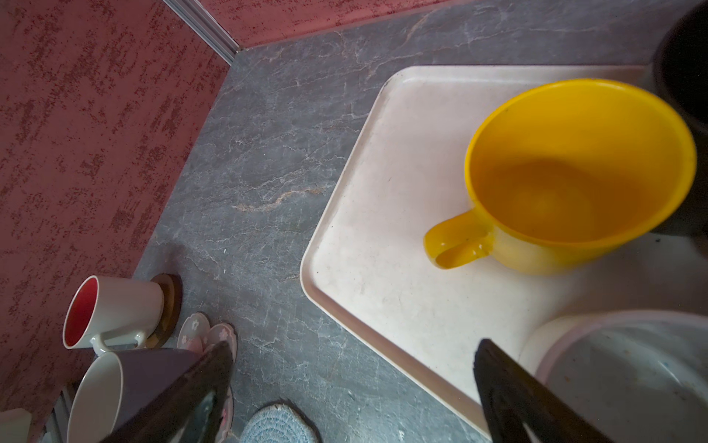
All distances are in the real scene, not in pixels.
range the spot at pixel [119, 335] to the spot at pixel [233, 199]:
22.3 cm
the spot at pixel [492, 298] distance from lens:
19.4 cm
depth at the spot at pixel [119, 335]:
33.0 cm
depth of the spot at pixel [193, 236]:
42.0 cm
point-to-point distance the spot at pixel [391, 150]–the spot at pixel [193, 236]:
35.6 cm
